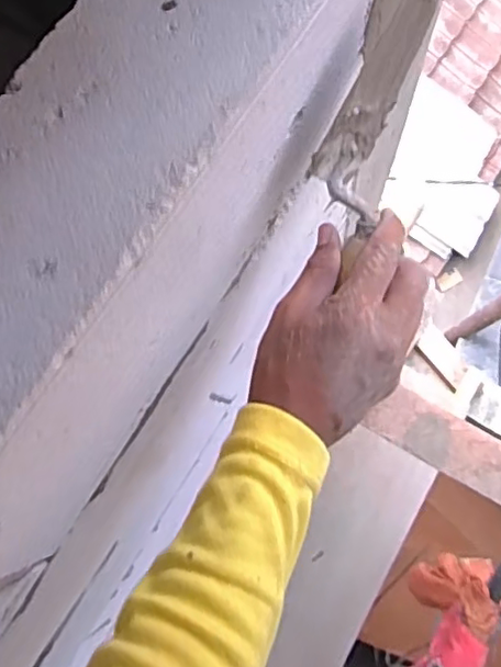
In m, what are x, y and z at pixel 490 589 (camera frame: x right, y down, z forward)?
(0.566, 0.584, 1.616)

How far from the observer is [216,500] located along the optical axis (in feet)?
1.238

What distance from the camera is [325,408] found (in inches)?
15.63

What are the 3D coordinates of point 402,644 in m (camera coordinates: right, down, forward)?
(0.512, 0.992, 2.344)

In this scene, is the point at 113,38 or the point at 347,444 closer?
the point at 113,38

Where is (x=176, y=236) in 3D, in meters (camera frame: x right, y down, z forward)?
(-0.036, -0.048, 0.319)

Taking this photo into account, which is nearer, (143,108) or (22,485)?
(143,108)

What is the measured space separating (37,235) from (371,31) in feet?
0.879

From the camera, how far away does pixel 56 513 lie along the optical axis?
0.423 m

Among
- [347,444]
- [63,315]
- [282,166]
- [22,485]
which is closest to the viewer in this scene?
[63,315]

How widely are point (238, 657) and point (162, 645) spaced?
36 mm

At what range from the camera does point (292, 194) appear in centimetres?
50.1

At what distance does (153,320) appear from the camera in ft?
1.200

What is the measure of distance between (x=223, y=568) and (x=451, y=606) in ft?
4.974

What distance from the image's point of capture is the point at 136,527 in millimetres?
651

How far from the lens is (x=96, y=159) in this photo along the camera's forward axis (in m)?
0.290

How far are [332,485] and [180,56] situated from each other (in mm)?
2193

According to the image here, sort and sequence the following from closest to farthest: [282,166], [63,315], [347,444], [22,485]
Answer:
[63,315] → [22,485] → [282,166] → [347,444]

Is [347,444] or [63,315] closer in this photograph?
[63,315]

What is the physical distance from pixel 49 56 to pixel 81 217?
83mm

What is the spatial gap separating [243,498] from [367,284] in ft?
0.442

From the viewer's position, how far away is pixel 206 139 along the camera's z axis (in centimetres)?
28.7

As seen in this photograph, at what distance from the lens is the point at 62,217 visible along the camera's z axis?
288mm
